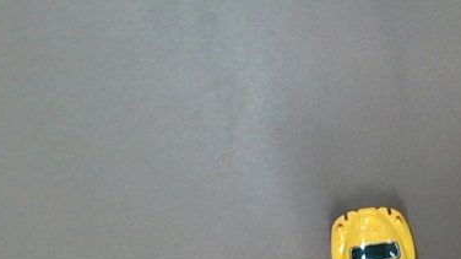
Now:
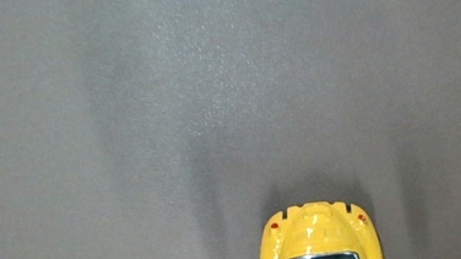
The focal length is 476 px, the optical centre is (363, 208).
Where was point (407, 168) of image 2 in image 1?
[429, 180]
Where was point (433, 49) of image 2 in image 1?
[445, 95]
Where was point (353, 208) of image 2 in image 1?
[392, 211]
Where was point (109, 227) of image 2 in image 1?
[225, 228]
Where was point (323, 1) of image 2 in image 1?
[366, 66]
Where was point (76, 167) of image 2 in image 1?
[203, 188]
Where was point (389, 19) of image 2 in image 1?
[413, 75]
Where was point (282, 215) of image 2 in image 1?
[344, 217]
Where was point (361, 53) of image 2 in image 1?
[394, 101]
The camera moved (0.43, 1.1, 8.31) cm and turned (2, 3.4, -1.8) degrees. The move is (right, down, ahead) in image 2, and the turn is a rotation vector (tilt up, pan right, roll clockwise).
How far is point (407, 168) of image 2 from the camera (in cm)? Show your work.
In image 1: (429, 180)
Lens distortion: small
With the camera's turn undone = (429, 180) rotated by (-2, -3.4, 1.8) degrees = (401, 198)
Disparity in y = 198 - 168 = 30 px
Pixels from centre = 198 - 208 = -10 px
Depth = (focal length · move down - pixels from centre · move ahead) / disparity = (476 · 1.1 - (-10) · 8.31) / 30 = (523.6 - (-83.1)) / 30 = 606.7 / 30 = 20.2 cm
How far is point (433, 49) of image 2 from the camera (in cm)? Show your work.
In image 1: (445, 95)
Lens distortion: small
With the camera's turn undone = (445, 95) rotated by (-2, -3.4, 1.8) degrees = (419, 115)
Disparity in y = 115 - 49 = 66 px
Pixels from centre = 115 - 208 = -93 px
Depth = (focal length · move down - pixels from centre · move ahead) / disparity = (476 · 1.1 - (-93) · 8.31) / 66 = (523.6 - (-772.83)) / 66 = 1296.43 / 66 = 19.6 cm
